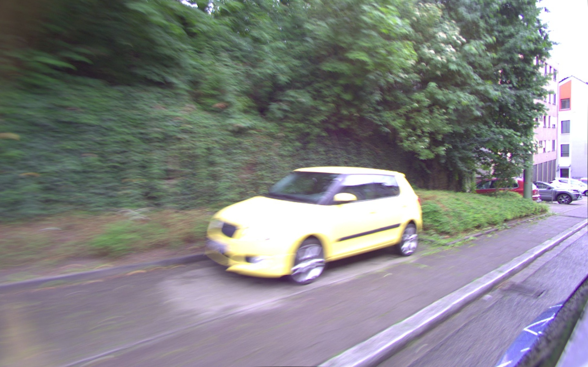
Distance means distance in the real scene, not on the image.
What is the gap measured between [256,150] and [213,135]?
1136 millimetres

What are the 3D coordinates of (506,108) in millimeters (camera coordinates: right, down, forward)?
(7422, -2366, 10395)

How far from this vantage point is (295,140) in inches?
301

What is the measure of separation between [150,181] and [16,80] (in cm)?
234

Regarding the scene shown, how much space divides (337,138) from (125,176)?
5.46 meters

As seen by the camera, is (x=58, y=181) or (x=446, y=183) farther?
(x=446, y=183)

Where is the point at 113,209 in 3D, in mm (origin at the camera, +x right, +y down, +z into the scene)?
(-3055, 488, 5248)

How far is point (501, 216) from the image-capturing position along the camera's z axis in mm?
8501

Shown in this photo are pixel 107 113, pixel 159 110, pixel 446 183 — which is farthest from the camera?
pixel 446 183

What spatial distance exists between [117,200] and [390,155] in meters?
8.12

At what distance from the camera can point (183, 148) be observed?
5.96m

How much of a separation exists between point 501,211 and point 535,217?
10.3 feet

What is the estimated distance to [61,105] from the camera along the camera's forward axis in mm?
4709

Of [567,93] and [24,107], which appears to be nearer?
[24,107]

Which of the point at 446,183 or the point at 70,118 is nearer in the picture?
the point at 70,118

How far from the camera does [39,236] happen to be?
4180mm

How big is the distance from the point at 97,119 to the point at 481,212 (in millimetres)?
8917

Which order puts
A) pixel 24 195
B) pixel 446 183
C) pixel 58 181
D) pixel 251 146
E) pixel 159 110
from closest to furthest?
pixel 24 195 < pixel 58 181 < pixel 159 110 < pixel 251 146 < pixel 446 183

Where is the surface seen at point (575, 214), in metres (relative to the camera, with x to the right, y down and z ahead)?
(12.00, 1.41, 12.78)

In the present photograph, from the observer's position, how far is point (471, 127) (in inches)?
381

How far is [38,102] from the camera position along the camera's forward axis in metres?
4.59

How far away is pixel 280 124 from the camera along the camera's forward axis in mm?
7719

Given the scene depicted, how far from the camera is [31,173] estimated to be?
456cm
